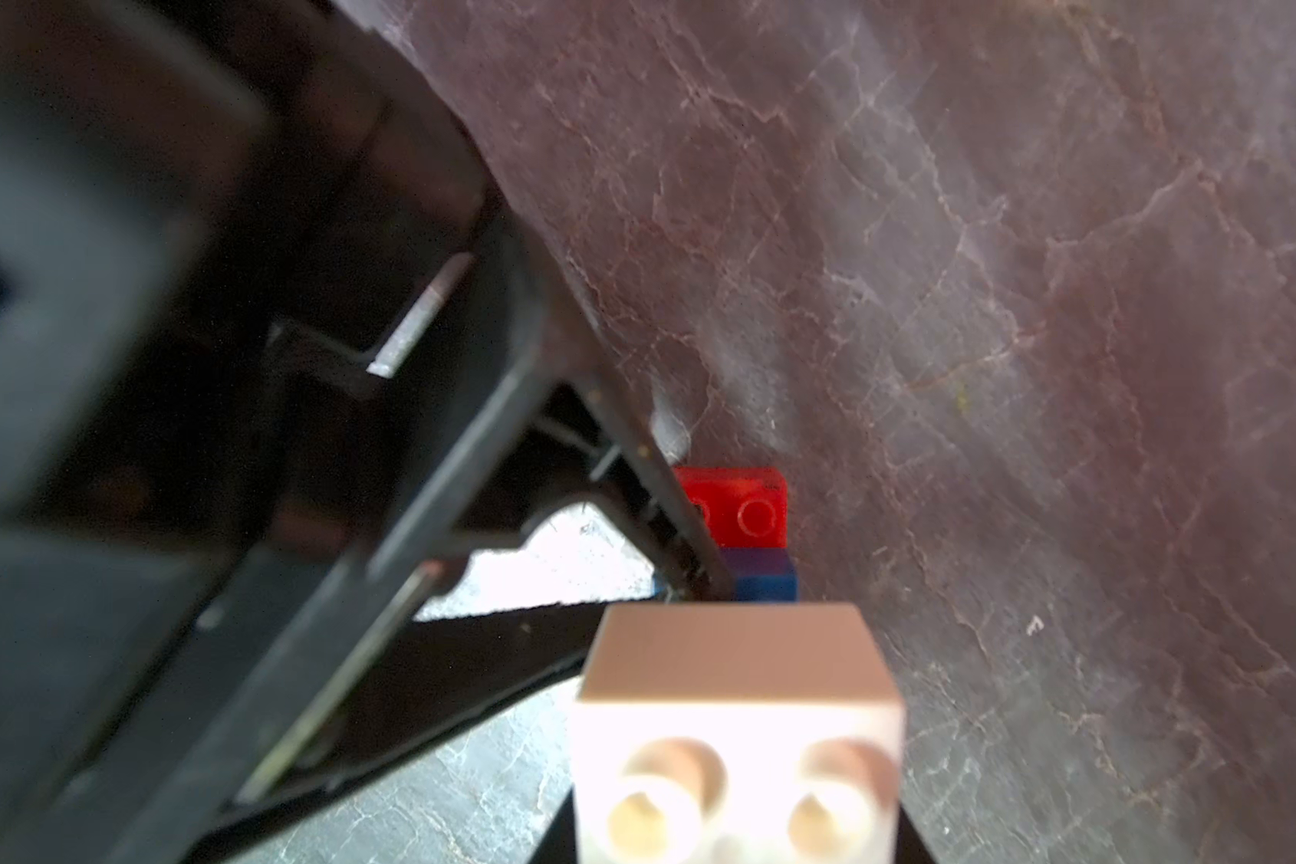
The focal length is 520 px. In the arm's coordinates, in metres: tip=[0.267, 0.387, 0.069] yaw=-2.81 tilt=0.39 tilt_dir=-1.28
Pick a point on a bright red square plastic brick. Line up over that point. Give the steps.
Bright red square plastic brick: at (738, 496)
Going straight down, the gripper lands at: (717, 620)
Error right in the image ≈ 0.004 m
Error up in the image ≈ 0.038 m
Image right, in the arm's axes = (cos(yaw), sin(yaw)) = (cos(-2.81), sin(-2.81)) = (-0.946, -0.326)
Image up, in the arm's axes = (-sin(yaw), cos(yaw)) = (0.326, -0.946)
Move = error right * image right + error up * image up = 0.004 * (-0.946, -0.326) + 0.038 * (0.326, -0.946) = (0.009, -0.037) m
New position = tip + move = (0.267, 0.387) + (0.009, -0.037) = (0.276, 0.350) m
Length of the move = sqrt(0.009^2 + (-0.037)^2) = 0.038 m
Lined up to begin with (within 0.02 m)? 0.038 >= 0.02, so no
